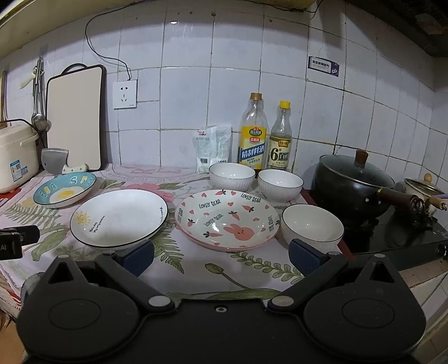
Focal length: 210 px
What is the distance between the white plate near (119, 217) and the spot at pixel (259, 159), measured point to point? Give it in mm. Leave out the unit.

427

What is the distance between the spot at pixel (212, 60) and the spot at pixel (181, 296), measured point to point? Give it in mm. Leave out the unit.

609

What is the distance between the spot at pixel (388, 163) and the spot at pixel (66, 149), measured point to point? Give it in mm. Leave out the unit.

1294

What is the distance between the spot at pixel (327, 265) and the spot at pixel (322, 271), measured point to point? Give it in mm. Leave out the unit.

6

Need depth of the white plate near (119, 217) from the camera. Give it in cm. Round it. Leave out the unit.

40

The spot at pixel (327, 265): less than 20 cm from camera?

yep

